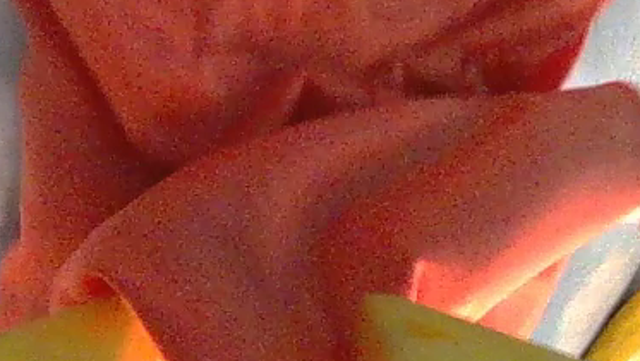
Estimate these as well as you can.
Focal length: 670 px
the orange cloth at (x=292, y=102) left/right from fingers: right by 8 millimetres
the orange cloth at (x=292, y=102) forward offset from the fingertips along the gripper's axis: 62 millimetres
